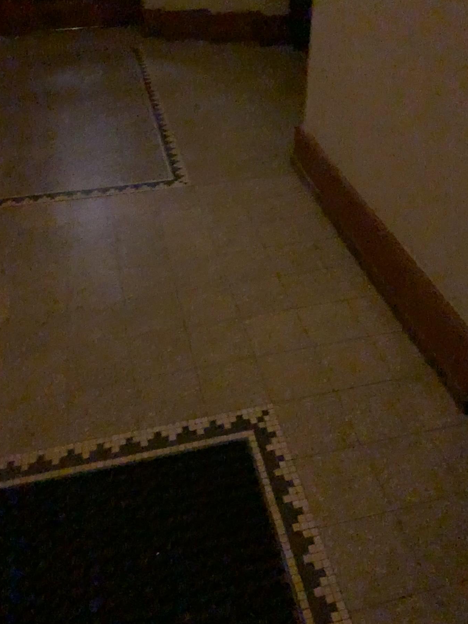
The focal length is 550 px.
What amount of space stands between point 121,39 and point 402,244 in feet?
12.5

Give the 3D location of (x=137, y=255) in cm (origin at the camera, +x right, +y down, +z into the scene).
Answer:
(-40, -24, 229)

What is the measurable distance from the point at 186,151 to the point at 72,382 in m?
1.69

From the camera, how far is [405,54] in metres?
1.65

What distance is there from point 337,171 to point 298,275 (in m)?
0.52

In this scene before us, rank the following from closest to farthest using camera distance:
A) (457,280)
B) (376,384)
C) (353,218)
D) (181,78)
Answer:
(457,280) < (376,384) < (353,218) < (181,78)

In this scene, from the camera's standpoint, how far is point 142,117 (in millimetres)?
3400

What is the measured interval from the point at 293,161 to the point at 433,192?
1.32 m

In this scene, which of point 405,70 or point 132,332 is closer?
point 405,70

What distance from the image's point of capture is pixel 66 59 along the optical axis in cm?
426

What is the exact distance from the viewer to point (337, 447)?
5.13ft

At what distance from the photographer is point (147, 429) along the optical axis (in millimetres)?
1627

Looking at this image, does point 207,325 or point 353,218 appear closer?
point 207,325

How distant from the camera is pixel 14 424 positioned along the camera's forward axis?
1.65 metres

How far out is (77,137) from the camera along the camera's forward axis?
318 cm

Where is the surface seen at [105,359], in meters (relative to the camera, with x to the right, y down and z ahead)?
(-0.42, 0.16, 1.84)

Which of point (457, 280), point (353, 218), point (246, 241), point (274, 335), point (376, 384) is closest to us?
point (457, 280)

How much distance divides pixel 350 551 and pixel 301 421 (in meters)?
0.40

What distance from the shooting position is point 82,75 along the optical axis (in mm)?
3992

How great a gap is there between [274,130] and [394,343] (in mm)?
1823

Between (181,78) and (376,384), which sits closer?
(376,384)

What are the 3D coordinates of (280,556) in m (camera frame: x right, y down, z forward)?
(0.11, 0.58, 1.34)

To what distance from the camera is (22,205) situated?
8.54 ft
